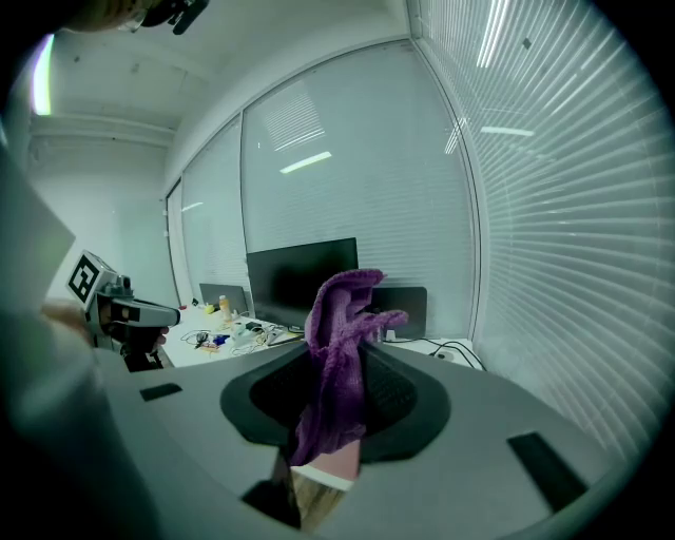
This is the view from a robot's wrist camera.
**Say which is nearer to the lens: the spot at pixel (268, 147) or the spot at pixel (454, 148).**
spot at pixel (454, 148)

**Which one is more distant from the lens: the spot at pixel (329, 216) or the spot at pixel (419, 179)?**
spot at pixel (329, 216)

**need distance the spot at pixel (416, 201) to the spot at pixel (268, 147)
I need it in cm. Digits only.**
92

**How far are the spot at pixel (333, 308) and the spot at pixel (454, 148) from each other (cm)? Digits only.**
81

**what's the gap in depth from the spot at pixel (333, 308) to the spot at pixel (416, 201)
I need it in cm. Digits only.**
49

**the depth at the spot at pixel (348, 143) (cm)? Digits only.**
65

